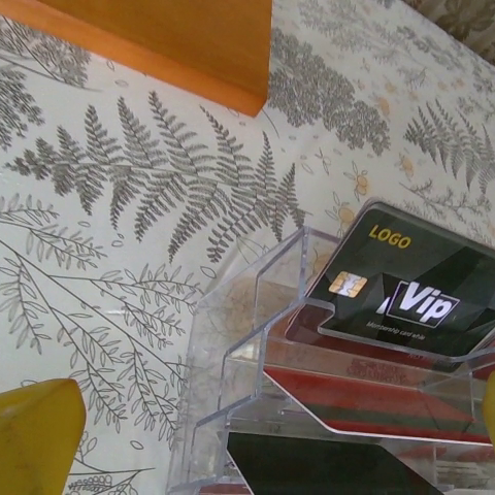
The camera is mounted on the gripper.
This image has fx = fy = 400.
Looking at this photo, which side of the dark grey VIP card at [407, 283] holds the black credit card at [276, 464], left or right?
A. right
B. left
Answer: B
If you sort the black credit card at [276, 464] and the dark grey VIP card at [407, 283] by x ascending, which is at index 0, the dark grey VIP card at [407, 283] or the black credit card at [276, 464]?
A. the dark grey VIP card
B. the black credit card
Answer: B
